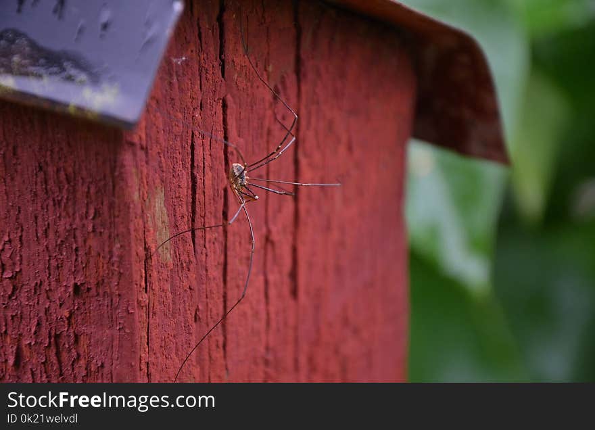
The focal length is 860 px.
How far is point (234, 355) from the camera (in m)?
0.22
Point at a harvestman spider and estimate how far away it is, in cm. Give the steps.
Location: (245, 184)
Endpoints: (175, 379), (240, 19)
Apparent size = √((240 − 175)² + (379 − 19)²) = 366 px
True size ≈ 9.0 cm
Depth = focal length × true size ÷ apparent size = 860 × 9.0 ÷ 366 = 21.1 cm
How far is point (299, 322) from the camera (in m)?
0.24
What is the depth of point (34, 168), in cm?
18.0
